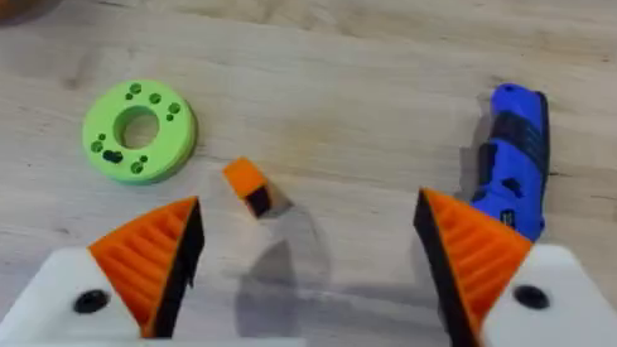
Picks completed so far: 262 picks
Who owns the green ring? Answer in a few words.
Can't tell from the photo.
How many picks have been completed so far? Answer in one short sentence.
So far, 262 picks have been completed.
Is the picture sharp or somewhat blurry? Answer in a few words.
Somewhat blurry.
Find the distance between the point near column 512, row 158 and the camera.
35.5cm.
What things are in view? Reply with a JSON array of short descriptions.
["green ring with holes", "small orange block", "blue and black handheld object", "orange, black and white gripper fingers", "light wooden surface"]
